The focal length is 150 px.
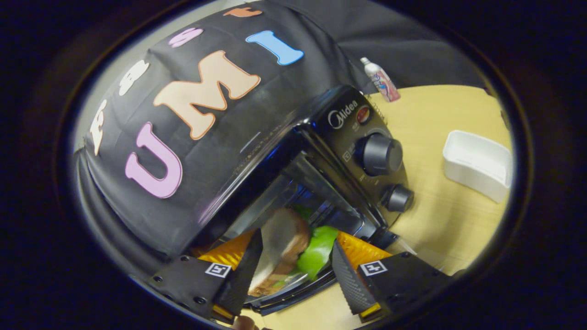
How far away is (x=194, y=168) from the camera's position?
48.0 cm

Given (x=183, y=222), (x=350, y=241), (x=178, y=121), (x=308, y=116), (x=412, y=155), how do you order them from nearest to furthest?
(x=308, y=116) < (x=350, y=241) < (x=412, y=155) < (x=178, y=121) < (x=183, y=222)

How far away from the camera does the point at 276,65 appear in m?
0.490

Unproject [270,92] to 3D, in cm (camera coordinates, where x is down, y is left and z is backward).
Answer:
(-36.3, 10.4, -52.2)

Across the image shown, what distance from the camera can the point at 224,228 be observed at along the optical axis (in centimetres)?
8.6

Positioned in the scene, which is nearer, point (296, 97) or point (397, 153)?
point (397, 153)

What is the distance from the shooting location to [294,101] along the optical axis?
1.882 ft

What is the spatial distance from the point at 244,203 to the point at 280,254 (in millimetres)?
66

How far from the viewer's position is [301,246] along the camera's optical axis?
113 mm

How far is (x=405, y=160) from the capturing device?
0.223 m

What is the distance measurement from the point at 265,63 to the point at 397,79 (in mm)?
706

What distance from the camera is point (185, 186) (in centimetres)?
47.8

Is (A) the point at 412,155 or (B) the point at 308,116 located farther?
(A) the point at 412,155

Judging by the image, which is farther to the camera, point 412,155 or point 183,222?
point 183,222

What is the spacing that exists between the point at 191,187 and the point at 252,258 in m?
0.554

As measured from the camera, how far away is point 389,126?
1.076 ft

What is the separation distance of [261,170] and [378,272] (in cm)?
9.1

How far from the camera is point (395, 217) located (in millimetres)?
143

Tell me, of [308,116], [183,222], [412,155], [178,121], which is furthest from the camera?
[183,222]

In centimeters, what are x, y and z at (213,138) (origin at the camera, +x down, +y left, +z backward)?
(-13.9, 30.9, -48.4)

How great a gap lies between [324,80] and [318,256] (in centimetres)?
77.8

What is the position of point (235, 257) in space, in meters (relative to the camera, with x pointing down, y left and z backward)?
(0.064, 0.040, -0.075)

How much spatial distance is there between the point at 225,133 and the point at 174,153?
23.2cm
